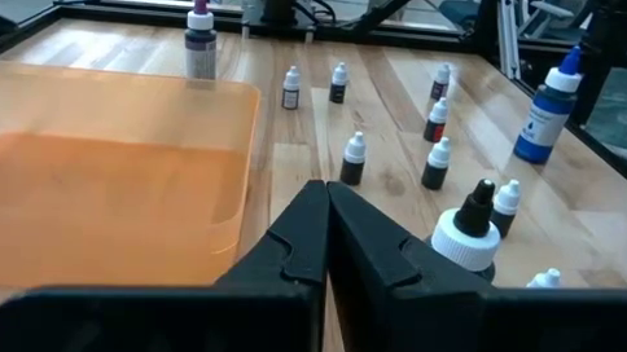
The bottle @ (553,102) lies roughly 39 cm from the fingertips.
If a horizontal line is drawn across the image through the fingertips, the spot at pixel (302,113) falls above it.
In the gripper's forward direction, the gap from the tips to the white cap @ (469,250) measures 5 cm.
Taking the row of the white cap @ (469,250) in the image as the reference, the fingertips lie above it.
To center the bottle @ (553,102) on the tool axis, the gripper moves 24 cm to the right and 6 cm down.
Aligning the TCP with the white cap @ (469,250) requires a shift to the right.
